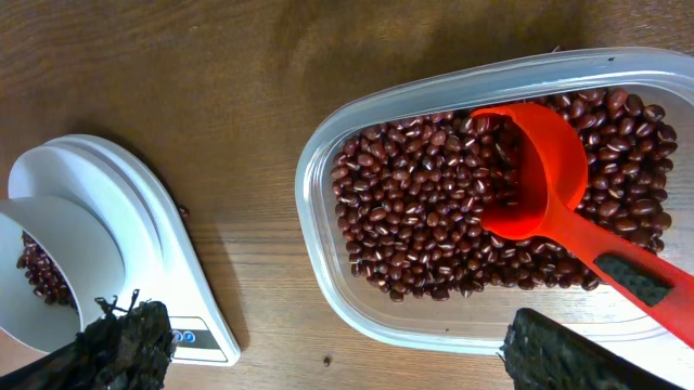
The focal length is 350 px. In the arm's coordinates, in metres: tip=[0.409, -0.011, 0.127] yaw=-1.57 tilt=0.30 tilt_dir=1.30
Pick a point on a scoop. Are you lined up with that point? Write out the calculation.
Scoop: at (646, 280)
Going straight down, the gripper lands at: (394, 211)
Offset right in the image ≈ 0.078 m
Offset up in the image ≈ 0.010 m (measured parallel to the ground, though from here the point appears below the landing spot)
Image right, in the arm's axes = (cos(yaw), sin(yaw)) = (cos(-1.57), sin(-1.57)) = (0.001, -1.000)
Image up, in the arm's axes = (-sin(yaw), cos(yaw)) = (1.000, 0.001)
Move = offset right * image right + offset up * image up = 0.078 * (0.001, -1.000) + 0.010 * (1.000, 0.001) = (0.010, -0.078) m
Target = tip + move = (0.409, -0.011) + (0.010, -0.078) = (0.419, -0.089) m
Length of the move = sqrt(0.010^2 + (-0.078)^2) = 0.079 m
Lined up (within 0.02 m)? 0.079 >= 0.02, so no
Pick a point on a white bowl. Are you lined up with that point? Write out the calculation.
White bowl: at (76, 242)
Going straight down, the gripper lands at: (394, 211)
Offset right in the image ≈ -0.201 m
Offset up in the image ≈ -0.041 m
Image right, in the arm's axes = (cos(yaw), sin(yaw)) = (cos(-1.57), sin(-1.57)) = (0.001, -1.000)
Image up, in the arm's axes = (-sin(yaw), cos(yaw)) = (1.000, 0.001)
Move = offset right * image right + offset up * image up = -0.201 * (0.001, -1.000) + (-0.041) * (1.000, 0.001) = (-0.041, 0.201) m
Target = tip + move = (0.409, -0.011) + (-0.041, 0.201) = (0.368, 0.190) m
Length of the move = sqrt((-0.041)^2 + 0.201^2) = 0.205 m
Lined up (within 0.02 m)? 0.205 >= 0.02, so no
